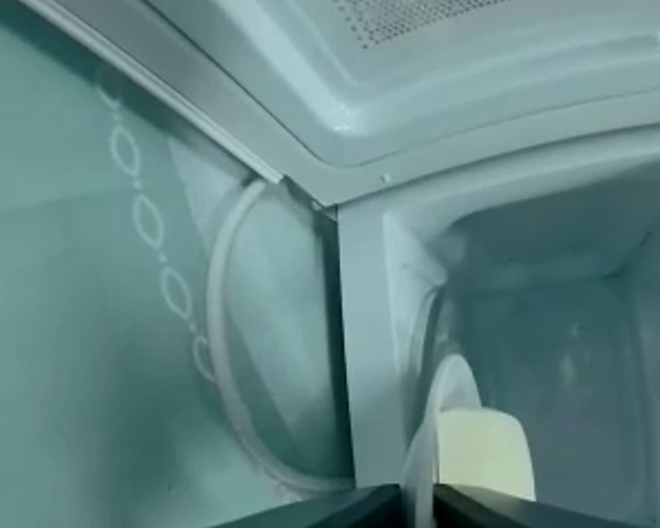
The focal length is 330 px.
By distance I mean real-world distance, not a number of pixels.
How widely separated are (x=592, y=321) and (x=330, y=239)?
0.29m

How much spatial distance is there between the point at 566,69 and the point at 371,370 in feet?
0.51

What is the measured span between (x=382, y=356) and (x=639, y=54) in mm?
168

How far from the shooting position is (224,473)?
11.7cm

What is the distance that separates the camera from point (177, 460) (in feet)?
0.35

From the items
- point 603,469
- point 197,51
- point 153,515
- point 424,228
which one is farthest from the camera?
point 603,469

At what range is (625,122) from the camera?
4.01 inches

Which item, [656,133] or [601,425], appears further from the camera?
[601,425]

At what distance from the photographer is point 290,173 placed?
0.16 meters

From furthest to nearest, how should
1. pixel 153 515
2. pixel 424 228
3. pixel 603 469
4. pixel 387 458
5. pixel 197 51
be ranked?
1. pixel 603 469
2. pixel 424 228
3. pixel 387 458
4. pixel 197 51
5. pixel 153 515

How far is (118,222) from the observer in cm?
11.4

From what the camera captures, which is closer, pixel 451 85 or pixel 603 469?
pixel 451 85

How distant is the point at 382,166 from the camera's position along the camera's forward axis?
154 mm

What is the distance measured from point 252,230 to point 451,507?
0.463 feet

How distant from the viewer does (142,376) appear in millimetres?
107

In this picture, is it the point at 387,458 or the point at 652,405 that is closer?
the point at 387,458

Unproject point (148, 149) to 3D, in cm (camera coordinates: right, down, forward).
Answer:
(-7.2, -4.6, 13.0)

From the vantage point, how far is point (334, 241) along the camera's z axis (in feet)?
0.70

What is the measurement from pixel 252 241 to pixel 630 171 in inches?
7.26

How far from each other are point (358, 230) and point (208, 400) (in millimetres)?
111

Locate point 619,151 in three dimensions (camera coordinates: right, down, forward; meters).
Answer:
(0.123, -0.057, 0.112)

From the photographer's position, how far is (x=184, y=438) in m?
0.11

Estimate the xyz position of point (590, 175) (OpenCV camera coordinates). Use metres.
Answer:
(0.120, -0.048, 0.128)
